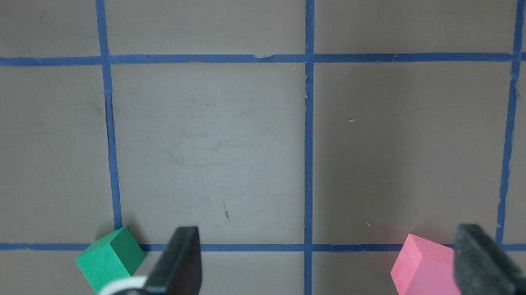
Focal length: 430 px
On a mirror-reversed display of this view, which side of the pink cube located at (421, 273) would the green cube located at (114, 257) show up on, right or left?
Answer:
Right.
Which direction, right or left, must x grow across the image so that the pink cube located at (421, 273) gets a larger x than the green cube located at (114, 257)?
Answer:
Right.
